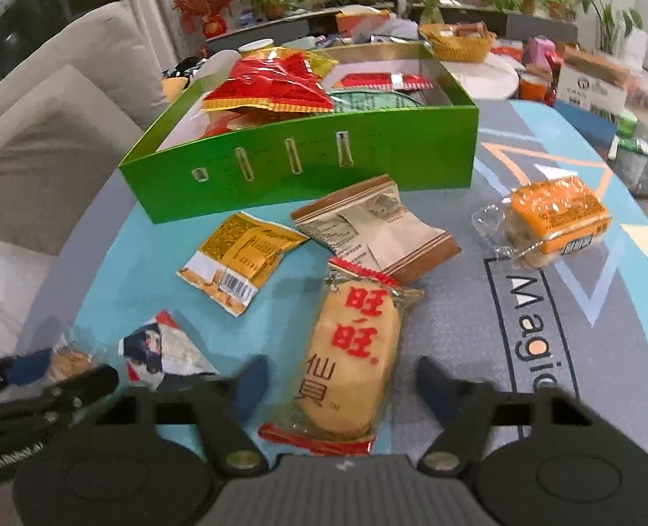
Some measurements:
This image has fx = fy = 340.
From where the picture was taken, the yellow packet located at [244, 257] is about 8.3 in away.
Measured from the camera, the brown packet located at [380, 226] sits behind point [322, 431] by 2.9 in.
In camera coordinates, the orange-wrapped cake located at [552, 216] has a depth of 6.4 in.
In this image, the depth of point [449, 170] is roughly 9.0 in.
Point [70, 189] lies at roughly 18.4 in from the camera.
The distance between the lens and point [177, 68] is 53.3 in.
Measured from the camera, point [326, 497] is 1.8 in away.
